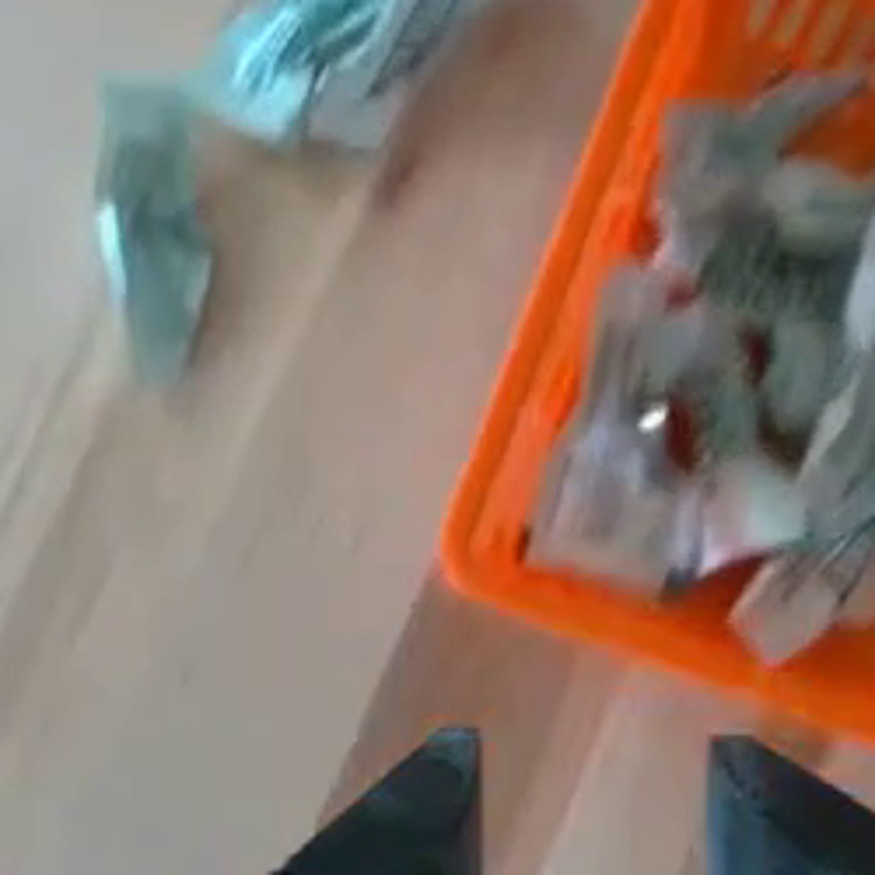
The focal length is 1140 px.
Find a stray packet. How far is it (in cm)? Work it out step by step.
Pixel: (152, 236)
Edges: (126, 86), (177, 379)
Size in pixels = sqrt((177 - 126)^2 + (379 - 86)^2) = 297 px
True size ≈ 6.3 cm
Distance = focal length * true size / size in pixels = 1140 * 6.3 / 297 = 24.2 cm
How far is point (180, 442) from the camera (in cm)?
22.8
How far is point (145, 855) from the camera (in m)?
0.218
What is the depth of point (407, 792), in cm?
9.1
